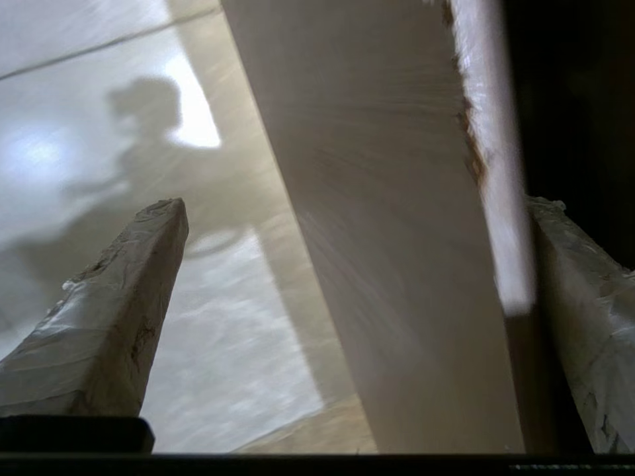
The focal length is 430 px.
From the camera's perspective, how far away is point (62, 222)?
0.486 meters

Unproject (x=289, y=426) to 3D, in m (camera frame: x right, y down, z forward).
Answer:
(-0.043, 0.287, 0.644)

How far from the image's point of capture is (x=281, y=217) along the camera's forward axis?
543mm

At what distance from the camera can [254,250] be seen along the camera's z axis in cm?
54.8

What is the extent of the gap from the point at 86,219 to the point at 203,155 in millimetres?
155

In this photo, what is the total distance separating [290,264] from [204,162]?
0.170 meters

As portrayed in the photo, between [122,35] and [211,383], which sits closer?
[122,35]

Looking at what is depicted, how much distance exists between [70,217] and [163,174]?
0.116 meters

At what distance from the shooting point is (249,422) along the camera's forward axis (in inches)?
24.62

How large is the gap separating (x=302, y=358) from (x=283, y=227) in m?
0.200

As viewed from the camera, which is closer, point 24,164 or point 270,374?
point 24,164

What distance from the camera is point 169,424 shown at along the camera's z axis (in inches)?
23.56

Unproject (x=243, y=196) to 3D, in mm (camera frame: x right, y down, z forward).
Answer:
(-91, -52, 523)

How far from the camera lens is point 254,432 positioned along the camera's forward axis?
2.077 ft

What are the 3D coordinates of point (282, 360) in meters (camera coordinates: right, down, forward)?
(-0.050, 0.175, 0.607)

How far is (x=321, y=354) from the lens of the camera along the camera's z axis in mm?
619

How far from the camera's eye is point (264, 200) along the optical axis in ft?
1.740

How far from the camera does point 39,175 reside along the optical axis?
0.466 metres

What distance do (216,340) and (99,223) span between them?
0.210 meters

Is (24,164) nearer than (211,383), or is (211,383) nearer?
(24,164)

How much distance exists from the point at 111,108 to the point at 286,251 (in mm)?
262
